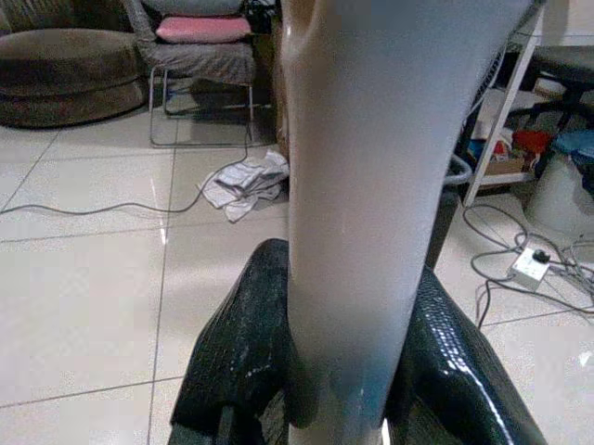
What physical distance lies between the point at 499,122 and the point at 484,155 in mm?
109

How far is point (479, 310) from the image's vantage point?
0.929 m

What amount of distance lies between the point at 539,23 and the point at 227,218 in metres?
0.992

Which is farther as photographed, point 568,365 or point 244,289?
point 568,365

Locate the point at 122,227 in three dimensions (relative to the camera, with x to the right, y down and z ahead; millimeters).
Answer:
(-522, 14, 1098)

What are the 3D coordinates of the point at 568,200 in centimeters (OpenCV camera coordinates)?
(79.4, -6.6, 110.7)

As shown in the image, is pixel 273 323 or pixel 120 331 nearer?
pixel 273 323

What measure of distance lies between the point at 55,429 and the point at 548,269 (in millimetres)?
1222

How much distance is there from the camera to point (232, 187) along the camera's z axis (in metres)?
1.222

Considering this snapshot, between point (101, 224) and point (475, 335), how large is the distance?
120.5cm

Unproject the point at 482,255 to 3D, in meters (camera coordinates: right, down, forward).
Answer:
(0.525, 0.094, 1.085)

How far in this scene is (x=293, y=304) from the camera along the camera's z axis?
2.43 inches

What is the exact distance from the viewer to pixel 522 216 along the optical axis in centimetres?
124.4

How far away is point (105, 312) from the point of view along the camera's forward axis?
86.6cm

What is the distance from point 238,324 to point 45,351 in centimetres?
93.0

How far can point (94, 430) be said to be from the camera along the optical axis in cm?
68.0

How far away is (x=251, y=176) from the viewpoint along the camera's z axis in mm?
1180

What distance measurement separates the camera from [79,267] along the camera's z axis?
3.175 feet

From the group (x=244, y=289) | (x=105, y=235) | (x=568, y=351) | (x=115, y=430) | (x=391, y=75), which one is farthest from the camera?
(x=105, y=235)

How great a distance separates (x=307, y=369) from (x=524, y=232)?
4.334ft

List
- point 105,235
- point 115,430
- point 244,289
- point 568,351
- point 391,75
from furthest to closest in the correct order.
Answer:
1. point 105,235
2. point 568,351
3. point 115,430
4. point 244,289
5. point 391,75

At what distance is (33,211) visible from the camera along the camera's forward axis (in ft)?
3.723

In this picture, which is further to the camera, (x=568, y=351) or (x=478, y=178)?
(x=478, y=178)
